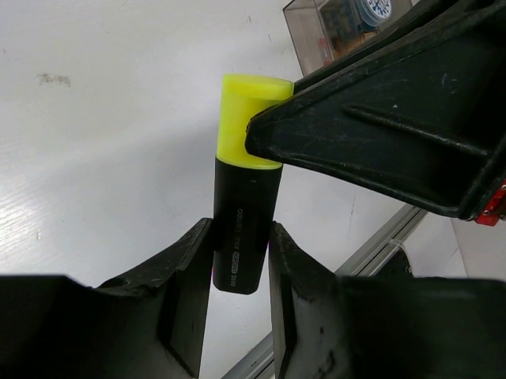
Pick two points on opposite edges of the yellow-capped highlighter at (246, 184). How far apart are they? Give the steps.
Real span ≈ 2.6 cm
Endpoints: (215, 181), (277, 187)
Span in pixels = √((277 - 215)² + (187 - 181)²) = 62 px
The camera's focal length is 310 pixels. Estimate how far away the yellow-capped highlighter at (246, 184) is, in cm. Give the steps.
Depth = focal length × real span / span in pixels = 310 × 2.6 / 62 = 13.0 cm
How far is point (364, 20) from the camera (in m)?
0.468
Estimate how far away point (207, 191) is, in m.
0.383
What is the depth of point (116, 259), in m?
0.322
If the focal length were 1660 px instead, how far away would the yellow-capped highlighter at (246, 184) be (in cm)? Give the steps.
Depth = focal length × real span / span in pixels = 1660 × 2.6 / 62 = 69.6 cm
